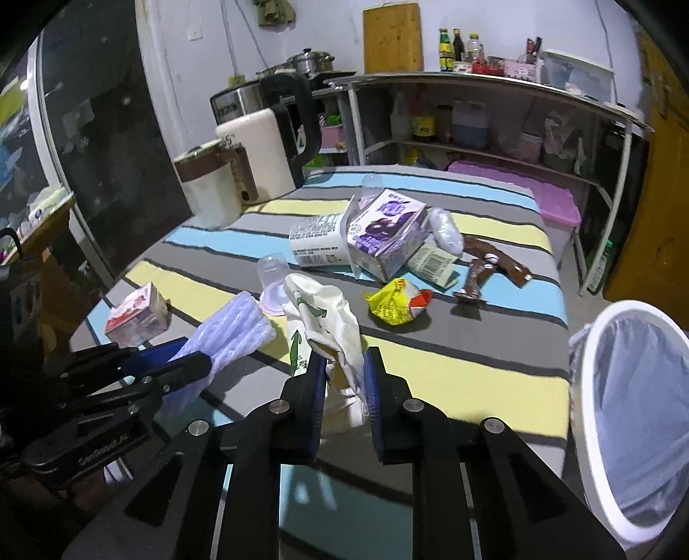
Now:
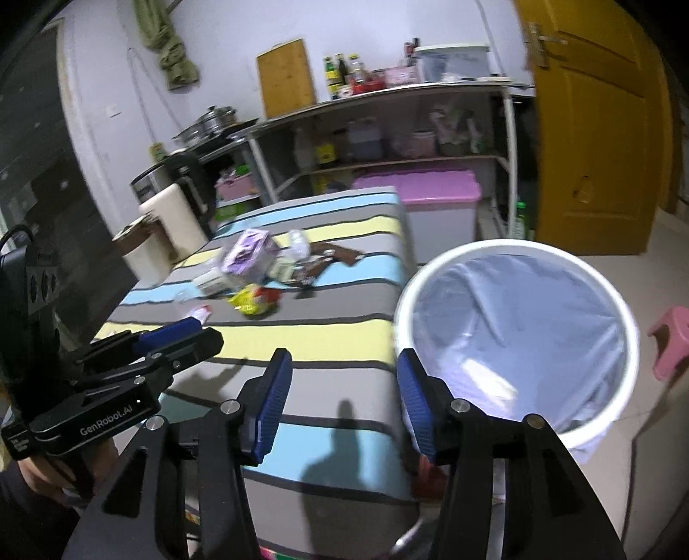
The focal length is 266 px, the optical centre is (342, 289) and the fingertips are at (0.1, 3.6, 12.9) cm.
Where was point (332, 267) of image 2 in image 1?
[492, 279]
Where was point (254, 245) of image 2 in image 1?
[402, 218]
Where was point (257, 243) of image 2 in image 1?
[408, 216]
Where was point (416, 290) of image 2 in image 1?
[595, 345]
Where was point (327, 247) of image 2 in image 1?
[488, 249]
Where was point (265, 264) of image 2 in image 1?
[411, 249]
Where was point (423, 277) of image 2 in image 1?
[599, 330]
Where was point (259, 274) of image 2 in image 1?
[399, 261]
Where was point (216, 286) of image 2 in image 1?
[324, 258]
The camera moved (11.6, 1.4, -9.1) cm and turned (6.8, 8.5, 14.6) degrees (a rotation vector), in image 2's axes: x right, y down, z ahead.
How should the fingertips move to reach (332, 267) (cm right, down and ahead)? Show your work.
Same point in image 1: (492, 279)
Lens distortion: too large to triangulate
Depth by eye ≈ 32.4 cm
Right of the camera = (x − centre x) × depth ÷ focal length = (332 − 342) × 32.4 ÷ 266 = -1.2 cm
Down from the camera = (y − centre y) × depth ÷ focal length = (267 − 289) × 32.4 ÷ 266 = -2.7 cm
From the fingertips = (right, down, depth) − fingertips = (-1.2, -2.7, 32.4) − (0.1, 3.6, 12.9) = (-1.3, -6.3, 19.5) cm
Is that point where the fingertips would close? no
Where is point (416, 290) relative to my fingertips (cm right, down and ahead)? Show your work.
Same point in image 1: (595, 345)
Lens distortion: too large to triangulate
Depth by eye ≈ 25.0 cm
Right of the camera ≈ 7.1 cm
Down from the camera ≈ 0.0 cm
From the fingertips = (right, down, depth) − fingertips = (7.1, 0.0, 25.0) − (0.1, 3.6, 12.9) = (7.0, -3.6, 12.1) cm
Is that point where the fingertips would close? no
